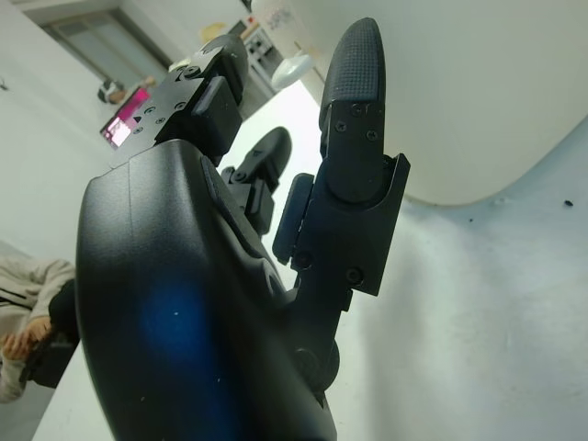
The spot at pixel (486, 106) is how far from the camera?
The camera is 119mm from the spot at pixel (486, 106).
camera to the spot at pixel (410, 96) distance pls
I'd say 116mm.
Work out how far the spot at pixel (451, 162) is from the camera's viewpoint.
The camera is 132mm from the spot at pixel (451, 162).
For this image, is the spot at pixel (543, 376) less than 60mm away from the camera? (yes/no)
No.
Distance of the spot at pixel (477, 127) from the lens?
Depth: 123mm.
